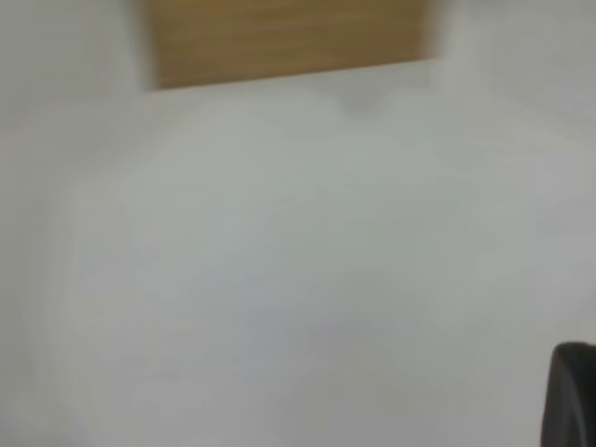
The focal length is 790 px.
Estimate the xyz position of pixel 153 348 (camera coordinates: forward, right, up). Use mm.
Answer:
(249, -44, -39)

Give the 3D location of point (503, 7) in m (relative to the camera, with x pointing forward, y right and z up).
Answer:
(0.199, 0.052, 0.055)

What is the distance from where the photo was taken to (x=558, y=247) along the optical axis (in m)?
0.252

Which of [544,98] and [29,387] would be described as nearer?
[544,98]

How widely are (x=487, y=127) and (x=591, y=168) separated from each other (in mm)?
39

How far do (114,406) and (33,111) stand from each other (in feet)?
0.351

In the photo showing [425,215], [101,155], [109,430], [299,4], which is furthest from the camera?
[109,430]

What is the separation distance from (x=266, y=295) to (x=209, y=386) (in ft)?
0.136

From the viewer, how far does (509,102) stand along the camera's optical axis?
0.217 m

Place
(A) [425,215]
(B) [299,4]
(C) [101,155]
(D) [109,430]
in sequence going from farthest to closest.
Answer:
(D) [109,430], (A) [425,215], (C) [101,155], (B) [299,4]

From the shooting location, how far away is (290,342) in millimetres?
257

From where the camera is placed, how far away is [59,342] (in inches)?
9.50

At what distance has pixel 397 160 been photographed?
222 millimetres

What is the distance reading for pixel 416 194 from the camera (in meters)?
0.230

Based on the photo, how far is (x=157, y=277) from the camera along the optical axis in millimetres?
233

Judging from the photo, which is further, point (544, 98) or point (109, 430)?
point (109, 430)

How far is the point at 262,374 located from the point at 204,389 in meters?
0.020

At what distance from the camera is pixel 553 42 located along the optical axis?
0.207m

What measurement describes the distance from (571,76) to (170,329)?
138 millimetres

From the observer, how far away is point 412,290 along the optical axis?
25.2cm

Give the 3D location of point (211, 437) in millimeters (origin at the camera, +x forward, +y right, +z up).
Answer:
(277, -30, -74)

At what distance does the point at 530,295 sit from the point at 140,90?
0.144 meters

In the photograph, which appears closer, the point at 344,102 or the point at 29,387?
the point at 344,102
